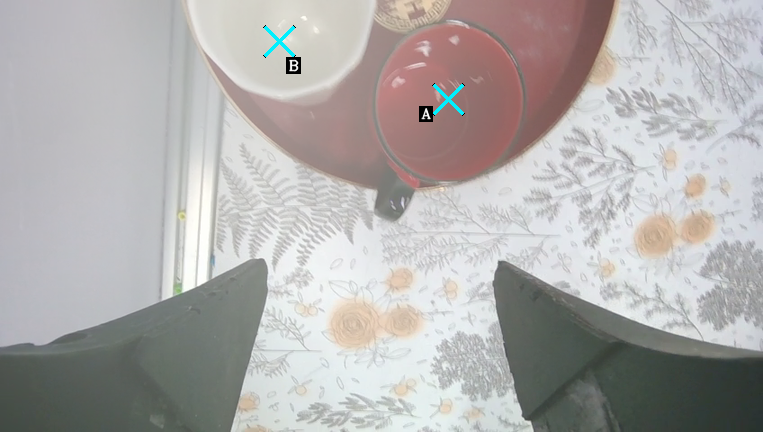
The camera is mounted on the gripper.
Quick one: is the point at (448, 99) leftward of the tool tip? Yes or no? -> no
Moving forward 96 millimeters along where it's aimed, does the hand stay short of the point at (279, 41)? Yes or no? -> yes
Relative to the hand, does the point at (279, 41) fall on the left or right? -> left
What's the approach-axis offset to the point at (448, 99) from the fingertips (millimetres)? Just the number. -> 177
